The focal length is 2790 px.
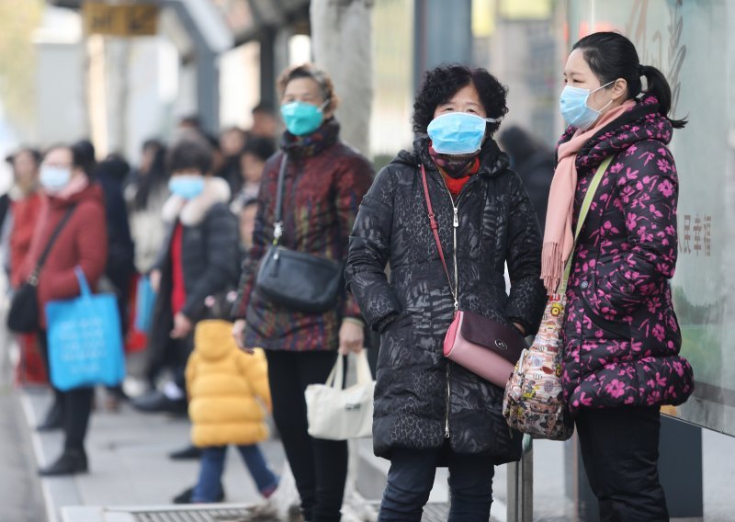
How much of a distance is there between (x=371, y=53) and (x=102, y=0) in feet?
74.5

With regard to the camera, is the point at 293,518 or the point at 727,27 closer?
the point at 727,27

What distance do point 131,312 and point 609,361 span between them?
50.1 ft

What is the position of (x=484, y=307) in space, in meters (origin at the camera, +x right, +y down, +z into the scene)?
(0.36, 0.14, 8.48)

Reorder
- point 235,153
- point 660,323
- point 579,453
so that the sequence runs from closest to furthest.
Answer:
point 660,323, point 579,453, point 235,153

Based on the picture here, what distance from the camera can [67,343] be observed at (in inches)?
622

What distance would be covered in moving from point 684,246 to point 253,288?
2.18 meters

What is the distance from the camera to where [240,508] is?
12.6 meters

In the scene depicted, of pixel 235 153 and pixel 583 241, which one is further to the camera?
pixel 235 153

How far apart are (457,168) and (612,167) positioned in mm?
907

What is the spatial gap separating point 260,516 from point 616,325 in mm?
4632

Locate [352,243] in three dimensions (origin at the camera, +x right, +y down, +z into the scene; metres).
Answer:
(-0.05, -0.05, 8.80)

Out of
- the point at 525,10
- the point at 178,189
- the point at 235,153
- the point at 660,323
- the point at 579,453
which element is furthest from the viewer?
the point at 525,10

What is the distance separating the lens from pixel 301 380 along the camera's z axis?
10.7 metres

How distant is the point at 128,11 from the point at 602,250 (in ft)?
87.5

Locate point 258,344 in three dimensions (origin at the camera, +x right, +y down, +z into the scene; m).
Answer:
(-0.41, 0.31, 10.55)

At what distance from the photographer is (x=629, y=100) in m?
8.09

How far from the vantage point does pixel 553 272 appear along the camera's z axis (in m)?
8.05

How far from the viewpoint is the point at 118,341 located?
52.7 ft

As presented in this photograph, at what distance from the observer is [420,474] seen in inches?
336

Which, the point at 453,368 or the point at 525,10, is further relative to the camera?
the point at 525,10

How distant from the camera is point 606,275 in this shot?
773cm

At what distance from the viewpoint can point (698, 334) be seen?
29.9 feet
